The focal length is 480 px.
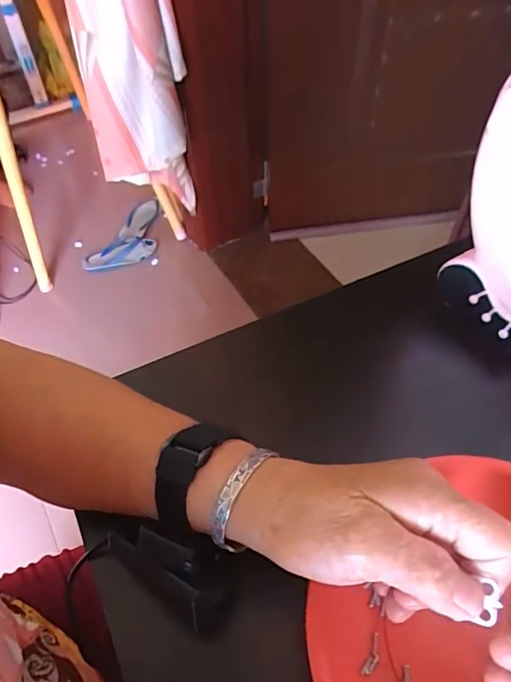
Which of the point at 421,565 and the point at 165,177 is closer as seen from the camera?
the point at 421,565

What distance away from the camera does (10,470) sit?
0.942 ft

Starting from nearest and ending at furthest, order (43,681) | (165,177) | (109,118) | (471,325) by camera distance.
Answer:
(43,681), (471,325), (109,118), (165,177)

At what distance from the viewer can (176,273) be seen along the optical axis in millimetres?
1715

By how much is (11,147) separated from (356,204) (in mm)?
1106

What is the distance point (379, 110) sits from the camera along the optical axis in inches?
57.03

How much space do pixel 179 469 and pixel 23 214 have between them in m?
1.391

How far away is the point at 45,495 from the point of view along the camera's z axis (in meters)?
0.293

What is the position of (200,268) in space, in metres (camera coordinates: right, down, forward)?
(-0.195, -0.244, 1.693)

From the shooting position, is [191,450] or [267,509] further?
[191,450]

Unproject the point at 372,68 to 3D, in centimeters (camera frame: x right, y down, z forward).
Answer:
(30.2, -70.3, 133.7)

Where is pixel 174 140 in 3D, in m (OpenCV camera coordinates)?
(-0.196, -0.475, 1.194)

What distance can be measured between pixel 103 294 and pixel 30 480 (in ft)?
5.062

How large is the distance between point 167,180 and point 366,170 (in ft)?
2.204

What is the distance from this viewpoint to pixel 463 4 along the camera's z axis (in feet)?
3.918

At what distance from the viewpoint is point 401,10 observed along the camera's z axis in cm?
117.1

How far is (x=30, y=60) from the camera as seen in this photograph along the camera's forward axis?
2143 mm

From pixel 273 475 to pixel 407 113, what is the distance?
149.7 cm

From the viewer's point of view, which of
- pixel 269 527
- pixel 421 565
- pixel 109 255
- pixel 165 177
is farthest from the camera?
pixel 109 255

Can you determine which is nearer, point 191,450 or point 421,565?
point 421,565

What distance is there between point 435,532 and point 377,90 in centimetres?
143.2

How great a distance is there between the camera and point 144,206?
173.4 cm

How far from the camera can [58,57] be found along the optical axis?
6.716ft
